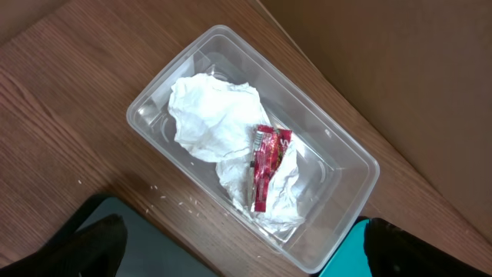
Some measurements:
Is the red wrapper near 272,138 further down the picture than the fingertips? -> No.
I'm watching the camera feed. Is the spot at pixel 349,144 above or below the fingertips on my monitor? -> In the camera image, the spot at pixel 349,144 is above the fingertips.
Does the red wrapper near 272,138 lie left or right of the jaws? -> Confirmed: right.
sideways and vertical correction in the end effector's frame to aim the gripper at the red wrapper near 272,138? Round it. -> Shift 2 in to the right and 4 in down.
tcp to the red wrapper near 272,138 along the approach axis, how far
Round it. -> Roughly 11 in.
